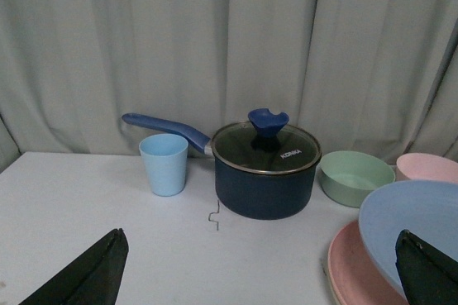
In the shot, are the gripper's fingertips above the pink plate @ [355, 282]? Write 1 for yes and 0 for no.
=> 1
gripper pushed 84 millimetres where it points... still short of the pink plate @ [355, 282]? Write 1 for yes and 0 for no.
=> 1
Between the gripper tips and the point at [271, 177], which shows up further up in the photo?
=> The point at [271, 177]
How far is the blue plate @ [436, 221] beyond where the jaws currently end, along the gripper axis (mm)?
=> Approx. 246 millimetres
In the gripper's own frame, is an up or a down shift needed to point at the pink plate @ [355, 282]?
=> Down
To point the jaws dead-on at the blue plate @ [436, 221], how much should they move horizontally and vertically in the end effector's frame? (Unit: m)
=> 0.261 metres to the right, then 0.204 metres down
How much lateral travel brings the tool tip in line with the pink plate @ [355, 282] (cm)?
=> 14.5 centimetres to the right
